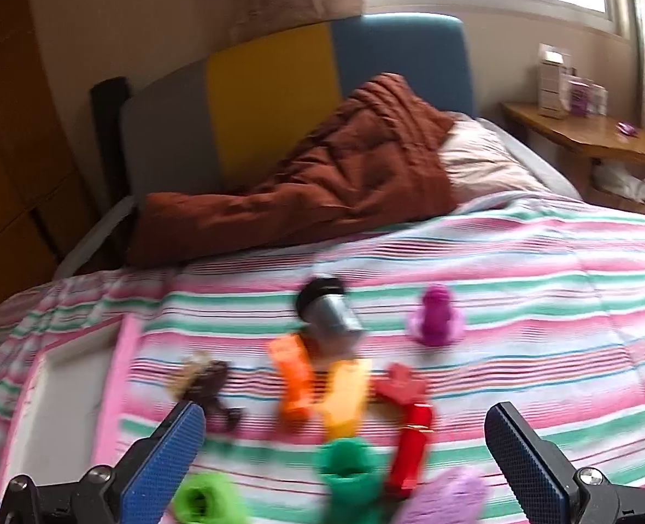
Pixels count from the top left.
I'm trying to figure out how much farther back the spot at column 86, row 163 is than the spot at column 519, row 521. Any idea?
(a) 1122 millimeters
(b) 570 millimeters
a
I'm trying to figure out how much farther back the spot at column 256, row 157 is than the spot at column 302, row 498. Any idea?
(a) 741 millimeters
(b) 1231 millimeters
a
I'm trying to figure out how much farther back the spot at column 163, row 258 is than the spot at column 217, row 324. Any idea?
(a) 109 millimeters
(b) 51 millimeters
a
What's the distance to the spot at column 387, row 505 from the camera position?
(a) 173 millimeters
(b) 287 millimeters
a
I want to know how far the spot at column 256, row 157 is from the spot at column 163, row 258.
(a) 1022 millimeters
(b) 3513 millimeters
(c) 1895 millimeters
(d) 551 millimeters
d
Distance of the spot at column 217, row 324 relative to the spot at column 302, row 498?
(a) 1466 millimeters
(b) 410 millimeters
(c) 775 millimeters
(d) 216 millimeters
d
Between the spot at column 519, row 521 and the spot at column 387, row 505, how far is it?
(a) 92 millimeters
(b) 45 millimeters
a
